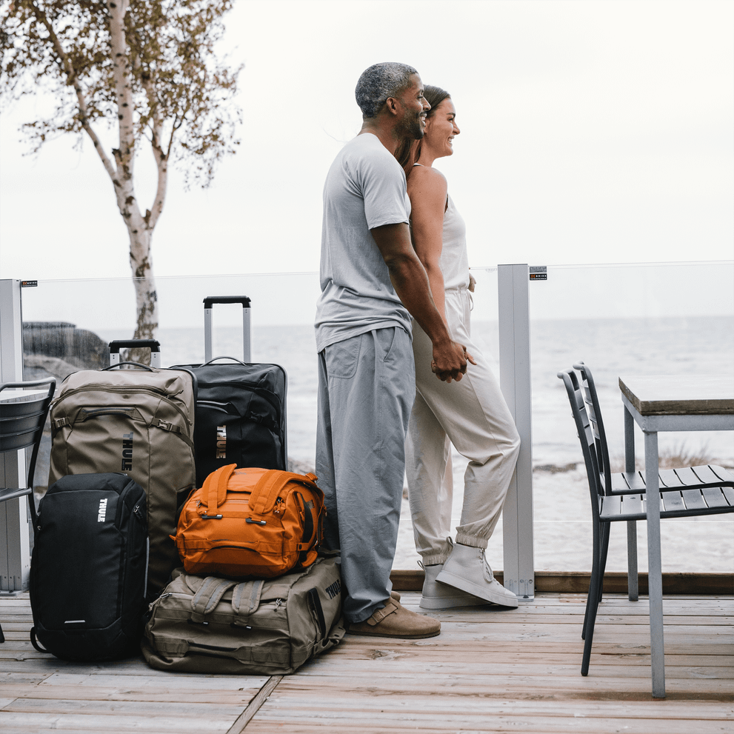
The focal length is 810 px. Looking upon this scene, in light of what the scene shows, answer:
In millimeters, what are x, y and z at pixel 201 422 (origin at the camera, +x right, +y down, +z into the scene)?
(-513, 173, 2514)

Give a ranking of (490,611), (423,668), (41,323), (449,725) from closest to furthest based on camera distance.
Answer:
(449,725) → (423,668) → (490,611) → (41,323)

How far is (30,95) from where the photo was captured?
34.0ft

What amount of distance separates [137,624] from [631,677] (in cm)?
131

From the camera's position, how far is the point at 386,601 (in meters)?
2.39

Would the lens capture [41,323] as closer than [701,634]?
No

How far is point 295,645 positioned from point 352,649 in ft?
0.80

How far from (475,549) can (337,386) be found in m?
0.72

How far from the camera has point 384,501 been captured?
2.33 meters

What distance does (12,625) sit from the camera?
8.32 ft

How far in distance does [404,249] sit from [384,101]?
463 mm

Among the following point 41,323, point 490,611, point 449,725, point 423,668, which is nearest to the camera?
point 449,725

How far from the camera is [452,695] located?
1934mm

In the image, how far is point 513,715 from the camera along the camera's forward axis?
1821mm

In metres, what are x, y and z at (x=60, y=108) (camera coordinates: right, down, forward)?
(-3.96, -3.34, 10.45)

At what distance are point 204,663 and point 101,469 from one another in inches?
25.3

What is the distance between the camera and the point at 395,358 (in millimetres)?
2309

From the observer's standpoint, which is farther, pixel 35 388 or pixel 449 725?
pixel 35 388

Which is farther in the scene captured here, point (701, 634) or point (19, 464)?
point (19, 464)

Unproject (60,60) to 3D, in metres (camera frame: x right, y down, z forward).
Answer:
(-3.89, -3.89, 10.27)

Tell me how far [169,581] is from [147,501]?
0.78ft

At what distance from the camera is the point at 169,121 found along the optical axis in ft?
34.7

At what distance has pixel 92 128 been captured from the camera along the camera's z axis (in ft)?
33.6
